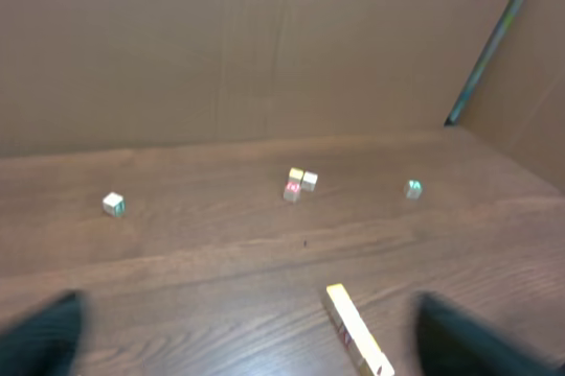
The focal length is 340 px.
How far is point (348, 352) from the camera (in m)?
0.51
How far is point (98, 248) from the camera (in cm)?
62.1
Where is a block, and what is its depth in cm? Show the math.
Location: (369, 358)
Endpoints: (342, 341), (366, 327)
Span in pixels = sqrt((366 - 342)^2 + (341 - 327)^2) = 28 px
Physical span ≈ 4.3 cm
Depth = focal length * physical span / span in pixels = 340 * 4.3 / 28 = 52.2 cm
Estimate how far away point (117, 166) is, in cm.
81.9
